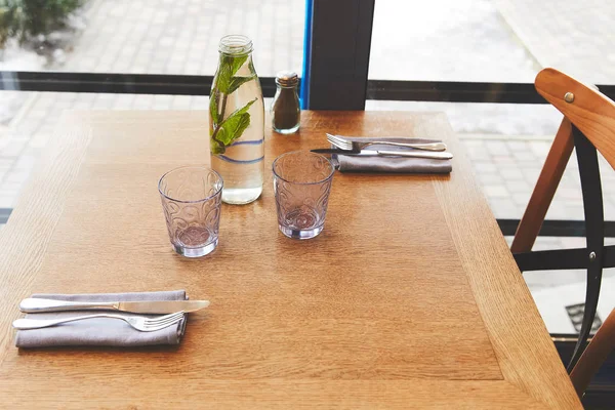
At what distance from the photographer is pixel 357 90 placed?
1.46m

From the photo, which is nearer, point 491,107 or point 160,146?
point 160,146

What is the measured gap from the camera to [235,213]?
3.29 feet

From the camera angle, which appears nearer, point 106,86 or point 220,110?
point 220,110

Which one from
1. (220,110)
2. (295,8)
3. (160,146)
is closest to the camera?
(220,110)

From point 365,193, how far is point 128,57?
3.14ft

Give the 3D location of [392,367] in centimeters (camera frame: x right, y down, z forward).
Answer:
(10, 20, 73)

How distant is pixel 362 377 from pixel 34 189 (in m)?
0.67

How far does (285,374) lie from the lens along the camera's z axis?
713 mm

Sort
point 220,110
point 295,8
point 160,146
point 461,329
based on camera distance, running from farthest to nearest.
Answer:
point 295,8 > point 160,146 > point 220,110 > point 461,329

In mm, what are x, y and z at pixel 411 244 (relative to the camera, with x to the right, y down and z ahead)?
(164, 62, 943)

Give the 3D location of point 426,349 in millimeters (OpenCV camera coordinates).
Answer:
(150, 181, 754)

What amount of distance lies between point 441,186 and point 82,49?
3.68 feet

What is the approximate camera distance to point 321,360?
0.73 m

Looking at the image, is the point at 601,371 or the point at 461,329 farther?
the point at 601,371

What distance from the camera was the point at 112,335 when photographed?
74 centimetres

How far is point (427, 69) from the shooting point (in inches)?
68.6

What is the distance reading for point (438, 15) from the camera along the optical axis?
5.46 ft

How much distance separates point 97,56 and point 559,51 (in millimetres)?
1343

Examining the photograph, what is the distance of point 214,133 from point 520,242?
2.32 ft

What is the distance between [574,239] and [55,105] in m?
1.76

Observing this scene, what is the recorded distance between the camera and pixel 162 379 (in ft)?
2.31

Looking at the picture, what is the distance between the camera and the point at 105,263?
2.87ft
